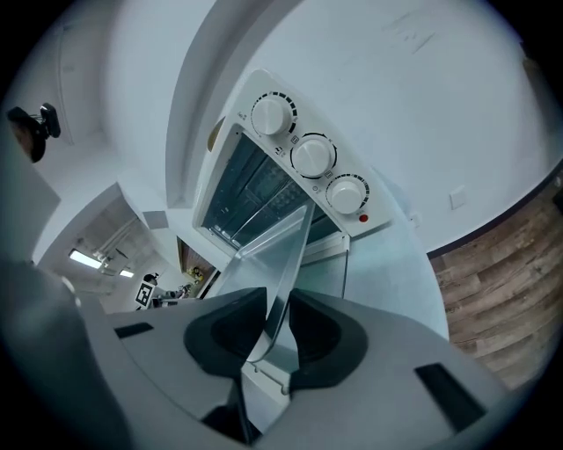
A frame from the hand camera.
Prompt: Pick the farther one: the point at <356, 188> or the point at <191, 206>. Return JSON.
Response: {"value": "point at <191, 206>"}

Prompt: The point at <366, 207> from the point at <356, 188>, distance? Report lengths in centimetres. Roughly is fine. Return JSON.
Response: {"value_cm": 3}

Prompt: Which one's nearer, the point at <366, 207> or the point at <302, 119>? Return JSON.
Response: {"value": "point at <302, 119>"}

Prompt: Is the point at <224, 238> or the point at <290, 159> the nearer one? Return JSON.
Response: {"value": "point at <290, 159>"}

